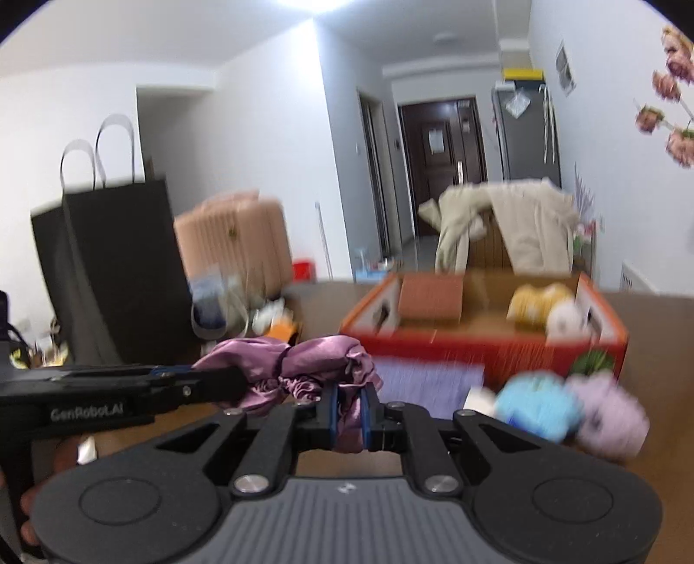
Find a pink satin cloth. Give the pixel, then the depth in m.
[304, 360], 0.15 m
Is the camera more than 6.1 m away from the spot at pixel [286, 175]? Yes or no?
No.
